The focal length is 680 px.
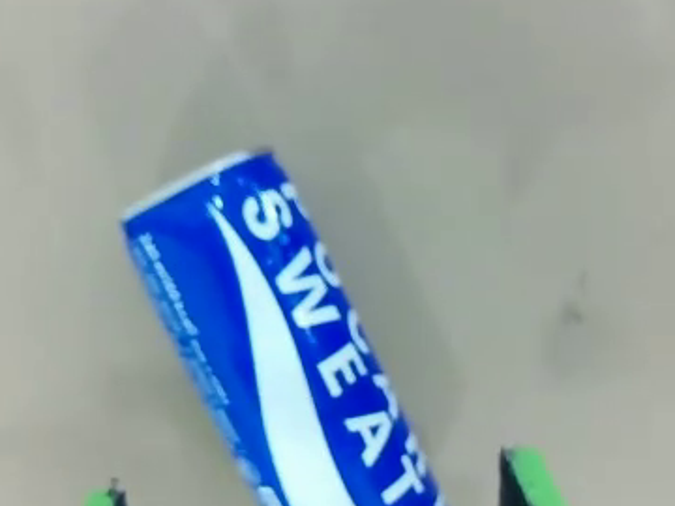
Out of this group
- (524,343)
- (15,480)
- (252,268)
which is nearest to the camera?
(252,268)

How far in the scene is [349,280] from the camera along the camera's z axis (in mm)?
233

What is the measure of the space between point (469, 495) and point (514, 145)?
134mm

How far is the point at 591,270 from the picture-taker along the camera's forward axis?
0.252 meters

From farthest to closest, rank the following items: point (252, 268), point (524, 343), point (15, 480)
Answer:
1. point (524, 343)
2. point (15, 480)
3. point (252, 268)

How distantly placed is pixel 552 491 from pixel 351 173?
5.30 inches

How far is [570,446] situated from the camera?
0.828 ft

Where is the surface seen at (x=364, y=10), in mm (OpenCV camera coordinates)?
(10, -88, 232)

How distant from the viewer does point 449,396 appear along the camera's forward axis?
241mm

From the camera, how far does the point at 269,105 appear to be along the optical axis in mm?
226

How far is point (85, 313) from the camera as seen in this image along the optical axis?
0.705 ft

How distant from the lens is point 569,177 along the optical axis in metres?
0.249

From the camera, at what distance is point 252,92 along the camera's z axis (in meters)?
0.225

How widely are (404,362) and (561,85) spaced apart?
12.3cm

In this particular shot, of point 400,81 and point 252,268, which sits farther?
point 400,81

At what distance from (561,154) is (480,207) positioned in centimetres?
4.1

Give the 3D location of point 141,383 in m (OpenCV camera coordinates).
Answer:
(-0.067, 0.044, 0.219)

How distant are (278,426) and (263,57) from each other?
0.409 ft

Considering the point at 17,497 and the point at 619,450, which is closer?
the point at 17,497

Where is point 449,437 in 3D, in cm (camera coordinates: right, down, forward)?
(4.2, 6.9, 24.1)

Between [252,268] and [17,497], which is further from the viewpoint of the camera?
[17,497]

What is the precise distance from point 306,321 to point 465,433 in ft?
0.325

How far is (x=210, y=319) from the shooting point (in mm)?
175
